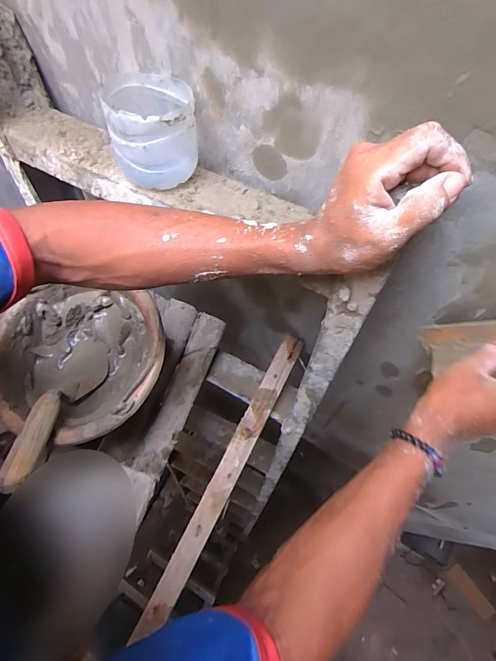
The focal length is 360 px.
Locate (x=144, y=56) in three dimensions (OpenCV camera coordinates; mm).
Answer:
(-104, -275, 357)

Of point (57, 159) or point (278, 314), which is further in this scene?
point (278, 314)

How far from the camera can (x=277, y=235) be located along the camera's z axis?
284mm

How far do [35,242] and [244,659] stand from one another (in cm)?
34.5

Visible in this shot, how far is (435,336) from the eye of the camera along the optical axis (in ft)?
1.355

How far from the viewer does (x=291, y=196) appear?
41.0 centimetres

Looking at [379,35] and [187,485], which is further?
[187,485]

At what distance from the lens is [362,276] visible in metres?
0.318

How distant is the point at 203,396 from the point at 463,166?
982 mm

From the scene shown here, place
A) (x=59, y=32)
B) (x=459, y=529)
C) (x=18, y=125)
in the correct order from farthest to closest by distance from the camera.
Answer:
(x=459, y=529) > (x=18, y=125) > (x=59, y=32)

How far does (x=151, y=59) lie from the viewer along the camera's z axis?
1.168 feet

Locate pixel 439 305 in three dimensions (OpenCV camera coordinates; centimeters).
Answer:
(22.7, -3.0, 43.0)

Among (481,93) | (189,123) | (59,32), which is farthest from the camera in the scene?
(59,32)

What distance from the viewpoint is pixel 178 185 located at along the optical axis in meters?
0.395

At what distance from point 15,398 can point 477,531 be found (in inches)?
56.50

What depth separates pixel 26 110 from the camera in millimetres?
465

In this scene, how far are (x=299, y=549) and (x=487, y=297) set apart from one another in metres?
0.316

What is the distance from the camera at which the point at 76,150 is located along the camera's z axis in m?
0.421

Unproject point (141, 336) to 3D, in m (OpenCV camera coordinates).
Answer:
(-0.167, 0.009, 0.568)

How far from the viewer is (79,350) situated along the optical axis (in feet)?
1.965

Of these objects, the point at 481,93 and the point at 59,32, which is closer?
the point at 481,93

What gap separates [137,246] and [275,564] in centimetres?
30.4

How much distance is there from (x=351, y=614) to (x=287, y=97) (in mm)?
427
